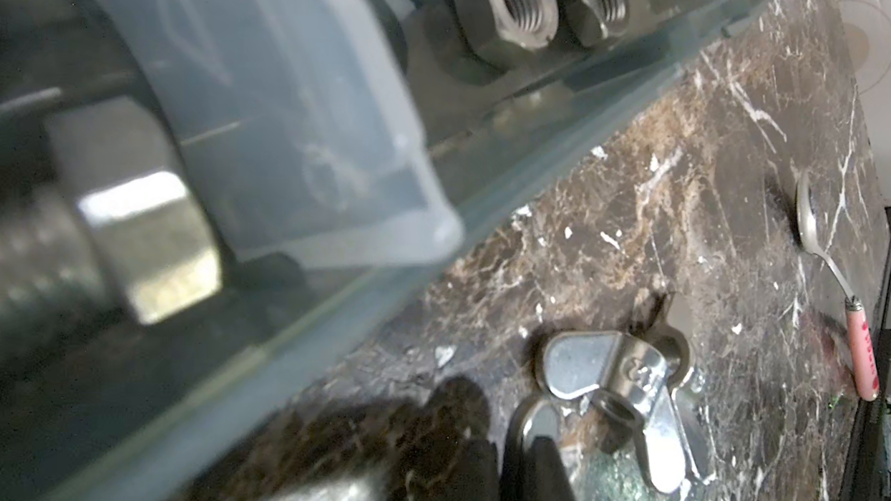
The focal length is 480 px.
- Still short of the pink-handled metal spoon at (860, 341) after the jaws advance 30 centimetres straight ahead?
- no
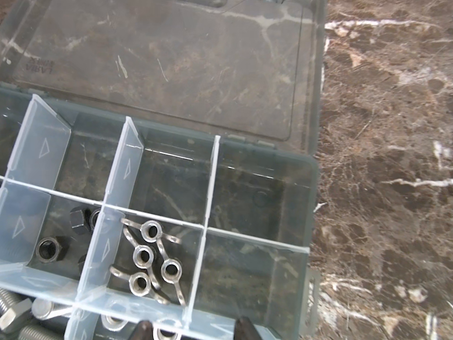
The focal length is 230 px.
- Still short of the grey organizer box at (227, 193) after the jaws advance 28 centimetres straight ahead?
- no
